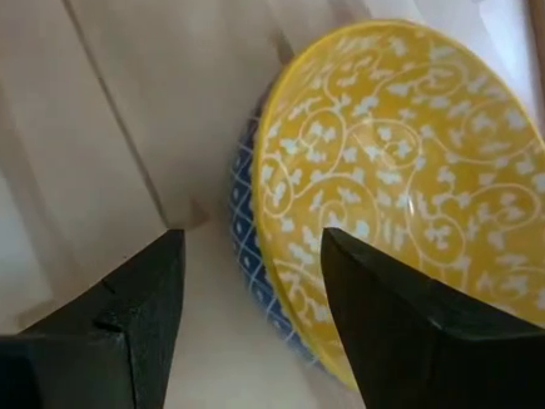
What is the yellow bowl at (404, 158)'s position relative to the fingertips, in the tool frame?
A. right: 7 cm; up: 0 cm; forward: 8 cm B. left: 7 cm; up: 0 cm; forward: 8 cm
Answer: A
